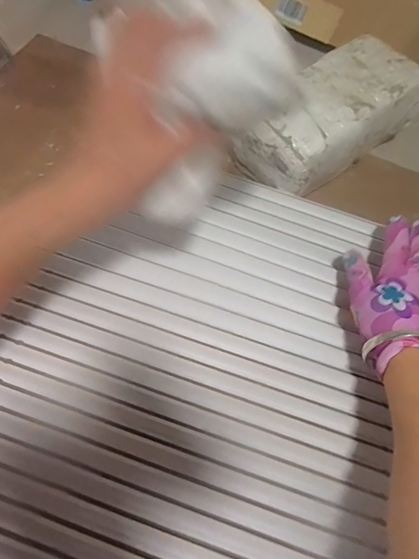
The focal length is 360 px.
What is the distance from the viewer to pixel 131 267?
39.3cm

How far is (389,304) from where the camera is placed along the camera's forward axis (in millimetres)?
324

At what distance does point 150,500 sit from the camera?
302 mm

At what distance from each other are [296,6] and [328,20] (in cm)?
6.0

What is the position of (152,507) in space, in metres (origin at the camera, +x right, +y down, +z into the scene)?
(-0.049, 0.198, 0.300)

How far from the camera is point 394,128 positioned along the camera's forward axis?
1.671 feet

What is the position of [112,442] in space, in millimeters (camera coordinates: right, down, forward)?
(-89, 150, 320)

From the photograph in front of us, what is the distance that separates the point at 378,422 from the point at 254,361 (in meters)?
0.13

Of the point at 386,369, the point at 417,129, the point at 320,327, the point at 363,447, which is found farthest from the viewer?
the point at 417,129

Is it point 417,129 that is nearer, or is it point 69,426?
point 69,426

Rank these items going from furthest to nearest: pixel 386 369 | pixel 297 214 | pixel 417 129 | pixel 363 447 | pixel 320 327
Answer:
pixel 417 129 > pixel 297 214 > pixel 320 327 > pixel 363 447 > pixel 386 369

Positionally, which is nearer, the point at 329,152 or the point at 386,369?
the point at 386,369

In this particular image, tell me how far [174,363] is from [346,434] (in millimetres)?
177

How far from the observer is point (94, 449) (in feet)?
1.04

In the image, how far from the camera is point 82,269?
38.1 centimetres

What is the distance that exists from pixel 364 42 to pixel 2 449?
62.6 centimetres

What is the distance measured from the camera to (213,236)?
16.25 inches

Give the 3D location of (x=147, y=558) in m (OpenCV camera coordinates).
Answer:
(-0.052, 0.232, 0.285)

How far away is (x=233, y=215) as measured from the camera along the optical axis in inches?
16.50

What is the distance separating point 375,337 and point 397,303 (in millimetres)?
37

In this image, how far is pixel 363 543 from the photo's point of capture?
0.957 ft

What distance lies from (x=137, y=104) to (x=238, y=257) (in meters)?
0.22

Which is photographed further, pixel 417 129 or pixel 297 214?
pixel 417 129
